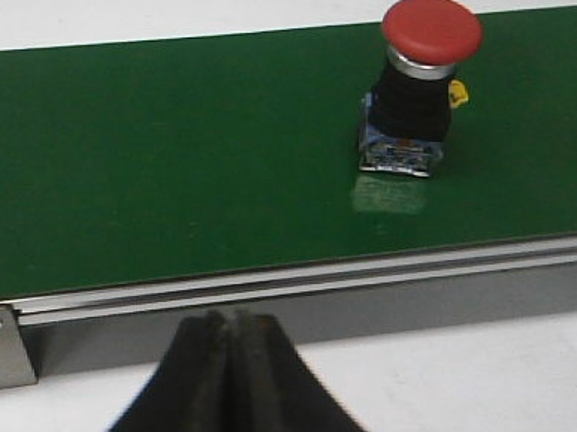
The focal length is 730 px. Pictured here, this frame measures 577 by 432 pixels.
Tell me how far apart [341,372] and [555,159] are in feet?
0.468

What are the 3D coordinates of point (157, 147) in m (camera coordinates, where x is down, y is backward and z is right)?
(-0.032, -0.342, -0.062)

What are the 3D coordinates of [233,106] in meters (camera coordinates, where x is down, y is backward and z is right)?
(-0.054, -0.363, -0.027)

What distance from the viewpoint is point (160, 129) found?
349 millimetres

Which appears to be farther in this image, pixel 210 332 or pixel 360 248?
pixel 360 248

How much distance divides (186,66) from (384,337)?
17.1 cm

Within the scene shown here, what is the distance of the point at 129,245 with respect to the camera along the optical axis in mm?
306

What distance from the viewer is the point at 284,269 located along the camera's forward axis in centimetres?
30.9

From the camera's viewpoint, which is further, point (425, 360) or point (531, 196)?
point (425, 360)

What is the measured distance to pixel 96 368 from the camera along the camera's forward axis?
0.348m

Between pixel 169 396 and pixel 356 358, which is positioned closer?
pixel 169 396

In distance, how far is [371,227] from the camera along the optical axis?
1.064 ft

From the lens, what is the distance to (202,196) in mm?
326

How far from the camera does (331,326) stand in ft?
1.238

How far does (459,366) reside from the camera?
371 mm

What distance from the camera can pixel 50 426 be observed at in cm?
32.9

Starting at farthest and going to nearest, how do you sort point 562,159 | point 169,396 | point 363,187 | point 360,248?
point 562,159 → point 363,187 → point 360,248 → point 169,396

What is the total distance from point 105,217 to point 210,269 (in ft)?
0.173

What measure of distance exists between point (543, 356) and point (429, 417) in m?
0.070

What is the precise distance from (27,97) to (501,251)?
233mm

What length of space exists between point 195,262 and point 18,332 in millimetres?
79

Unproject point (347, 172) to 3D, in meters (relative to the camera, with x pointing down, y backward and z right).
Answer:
(-0.020, -0.343, 0.027)

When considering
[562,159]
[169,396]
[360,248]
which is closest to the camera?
[169,396]
